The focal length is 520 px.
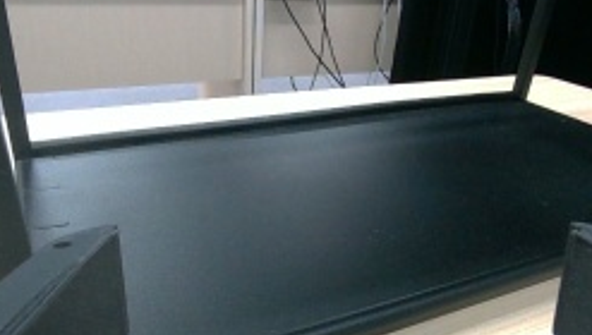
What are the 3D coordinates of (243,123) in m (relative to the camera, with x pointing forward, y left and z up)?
(0.310, 0.031, 0.026)

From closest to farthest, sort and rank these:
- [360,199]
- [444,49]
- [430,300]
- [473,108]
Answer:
1. [430,300]
2. [360,199]
3. [473,108]
4. [444,49]

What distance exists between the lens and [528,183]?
270 millimetres

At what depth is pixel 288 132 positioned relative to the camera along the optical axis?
1.040ft

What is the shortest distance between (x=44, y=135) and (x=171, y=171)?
0.390ft

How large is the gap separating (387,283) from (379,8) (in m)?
1.666

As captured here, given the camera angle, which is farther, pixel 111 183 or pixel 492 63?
pixel 492 63

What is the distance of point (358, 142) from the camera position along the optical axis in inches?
12.22

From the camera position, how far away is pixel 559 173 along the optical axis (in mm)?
290

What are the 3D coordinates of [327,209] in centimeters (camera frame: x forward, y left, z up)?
(23.5, -1.4, -1.9)

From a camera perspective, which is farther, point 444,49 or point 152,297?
point 444,49

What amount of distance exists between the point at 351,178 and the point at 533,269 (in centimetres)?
10.0

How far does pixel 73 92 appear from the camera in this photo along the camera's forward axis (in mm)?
1405

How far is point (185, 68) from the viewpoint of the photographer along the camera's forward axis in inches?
58.83

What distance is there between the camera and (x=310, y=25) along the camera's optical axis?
163.0 centimetres

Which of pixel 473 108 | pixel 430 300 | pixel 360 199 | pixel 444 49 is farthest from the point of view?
pixel 444 49

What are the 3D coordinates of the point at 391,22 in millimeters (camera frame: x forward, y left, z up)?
(1779, -321, 482)

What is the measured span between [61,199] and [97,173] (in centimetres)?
3.0

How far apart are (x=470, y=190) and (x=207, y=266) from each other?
13.9cm

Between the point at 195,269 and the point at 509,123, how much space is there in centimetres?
26.4

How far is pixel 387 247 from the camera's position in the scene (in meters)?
0.207

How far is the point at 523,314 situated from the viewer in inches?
7.54

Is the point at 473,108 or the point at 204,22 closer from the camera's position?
the point at 473,108
